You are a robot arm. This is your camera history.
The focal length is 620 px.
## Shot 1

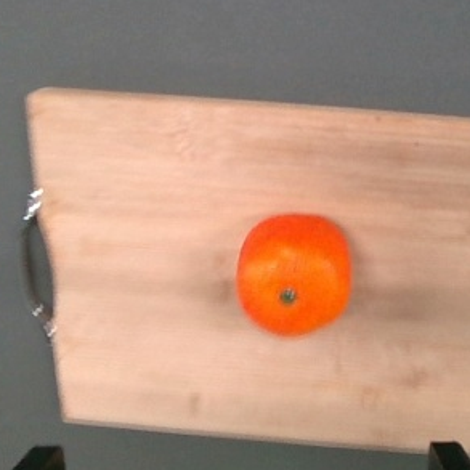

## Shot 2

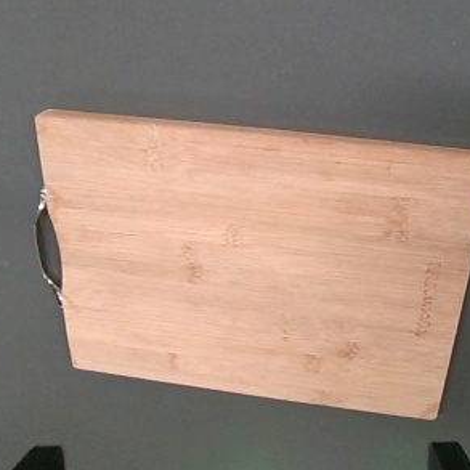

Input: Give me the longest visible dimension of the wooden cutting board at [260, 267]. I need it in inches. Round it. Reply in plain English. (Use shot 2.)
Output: It measures roughly 14 inches.
